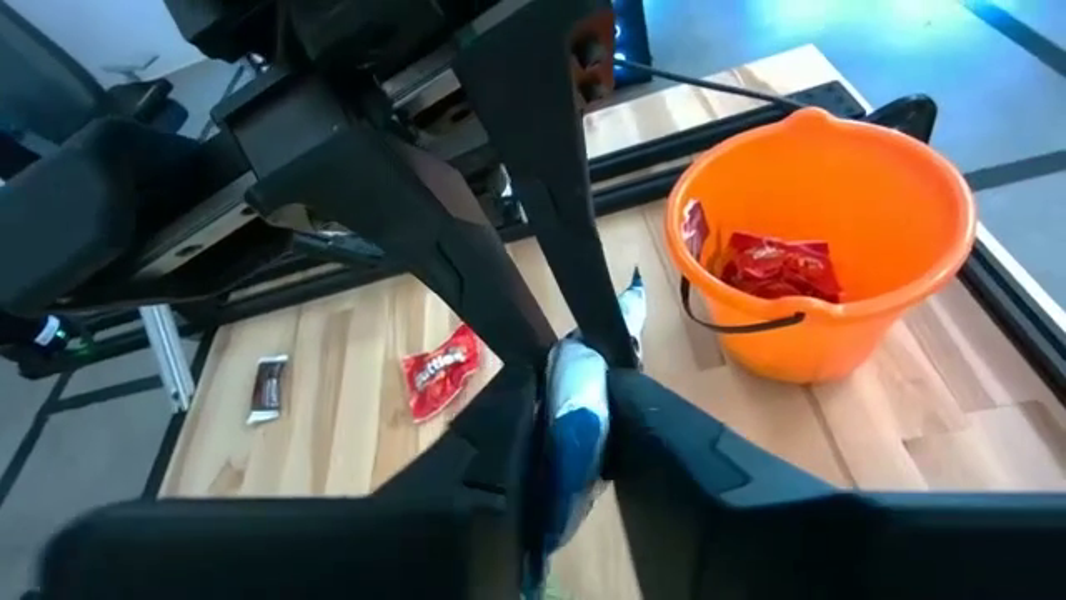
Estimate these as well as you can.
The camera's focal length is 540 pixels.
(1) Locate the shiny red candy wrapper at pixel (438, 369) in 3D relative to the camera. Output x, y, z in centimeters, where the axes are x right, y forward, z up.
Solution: (-8.1, 48.1, -6.4)
